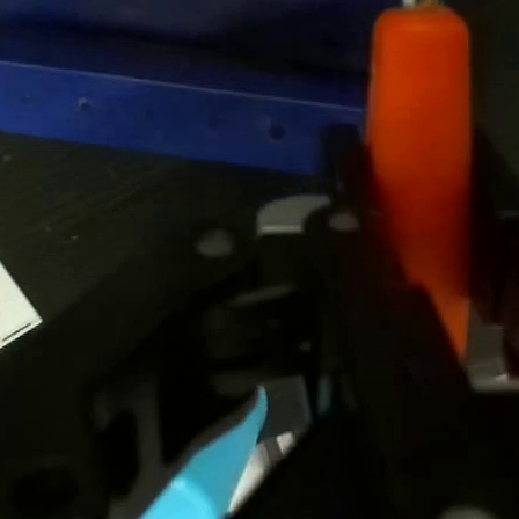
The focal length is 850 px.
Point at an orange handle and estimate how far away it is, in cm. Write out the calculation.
Location: (419, 118)
Edges: (366, 120), (473, 119)
Size in the image = √((473 - 366)² + (120 - 119)²) = 107 px
Physical size ≈ 1.9 cm
Distance from the camera = focal length × physical size / size in the image = 850 × 1.9 / 107 = 15.1 cm
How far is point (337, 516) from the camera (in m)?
0.079
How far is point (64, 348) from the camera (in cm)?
10.1
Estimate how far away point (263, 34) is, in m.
0.369
